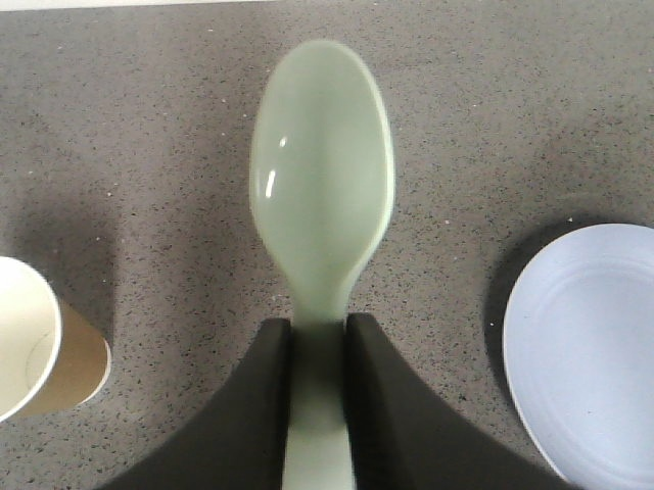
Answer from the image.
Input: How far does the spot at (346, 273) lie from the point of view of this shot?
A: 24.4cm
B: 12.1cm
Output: B: 12.1cm
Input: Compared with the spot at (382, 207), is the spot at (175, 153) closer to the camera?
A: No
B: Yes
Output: A: No
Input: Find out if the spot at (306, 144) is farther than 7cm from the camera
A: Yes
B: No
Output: A: Yes
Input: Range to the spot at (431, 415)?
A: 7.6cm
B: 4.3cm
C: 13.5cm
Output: A: 7.6cm
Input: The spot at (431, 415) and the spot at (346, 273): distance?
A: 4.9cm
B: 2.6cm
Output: A: 4.9cm
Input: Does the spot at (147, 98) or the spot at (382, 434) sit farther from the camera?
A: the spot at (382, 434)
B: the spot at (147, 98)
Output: B: the spot at (147, 98)
